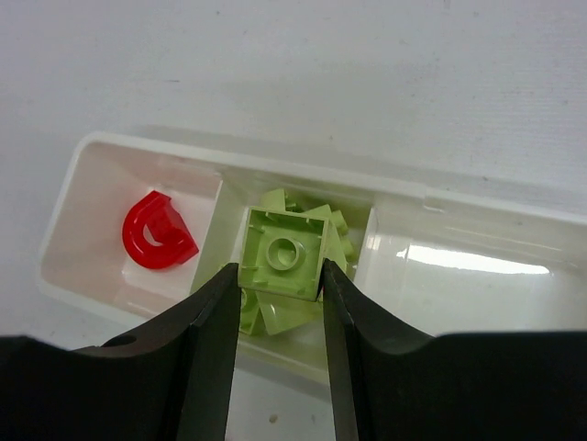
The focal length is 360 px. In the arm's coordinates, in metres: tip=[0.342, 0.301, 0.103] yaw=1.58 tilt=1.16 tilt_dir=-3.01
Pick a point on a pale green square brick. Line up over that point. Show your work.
Pale green square brick: pixel (282, 253)
Where the gripper would land: (282, 269)
Offset right in the picture ≈ 0.004 m
Offset up in the picture ≈ 0.005 m
Picture right, in the arm's axes = (cos(yaw), sin(yaw)) = (cos(1.58), sin(1.58)) = (-0.009, 1.000)
Picture up, in the arm's axes = (-sin(yaw), cos(yaw)) = (-1.000, -0.009)
Move = offset right · picture right + offset up · picture up = 0.004 · (-0.009, 1.000) + 0.005 · (-1.000, -0.009) = (-0.005, 0.004) m
New position = tip + move = (0.342, 0.301) + (-0.005, 0.004) = (0.337, 0.305) m
Distance to move = √((-0.005)² + 0.004²) = 0.006 m
Lined up already (within 0.02 m)? 0.006 < 0.02, so yes
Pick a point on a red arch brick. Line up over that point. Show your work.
Red arch brick: pixel (157, 231)
Where the gripper would land: (282, 269)
Offset right in the picture ≈ -0.102 m
Offset up in the picture ≈ 0.037 m
Picture right, in the arm's axes = (cos(yaw), sin(yaw)) = (cos(1.58), sin(1.58)) = (-0.009, 1.000)
Picture up, in the arm's axes = (-sin(yaw), cos(yaw)) = (-1.000, -0.009)
Move = offset right · picture right + offset up · picture up = -0.102 · (-0.009, 1.000) + 0.037 · (-1.000, -0.009) = (-0.036, -0.102) m
New position = tip + move = (0.342, 0.301) + (-0.036, -0.102) = (0.306, 0.199) m
Distance to move = √((-0.036)² + (-0.102)²) = 0.108 m
Lined up already (within 0.02 m)? 0.108 ≥ 0.02, so no
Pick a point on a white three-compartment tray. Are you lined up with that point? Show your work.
White three-compartment tray: pixel (477, 205)
Where the gripper would land: (282, 269)
Offset right in the picture ≈ 0.079 m
Offset up in the picture ≈ 0.025 m
Picture right, in the arm's axes = (cos(yaw), sin(yaw)) = (cos(1.58), sin(1.58)) = (-0.009, 1.000)
Picture up, in the arm's axes = (-sin(yaw), cos(yaw)) = (-1.000, -0.009)
Move = offset right · picture right + offset up · picture up = 0.079 · (-0.009, 1.000) + 0.025 · (-1.000, -0.009) = (-0.026, 0.079) m
New position = tip + move = (0.342, 0.301) + (-0.026, 0.079) = (0.316, 0.380) m
Distance to move = √((-0.026)² + 0.079²) = 0.083 m
Lined up (within 0.02 m)? 0.083 ≥ 0.02, so no
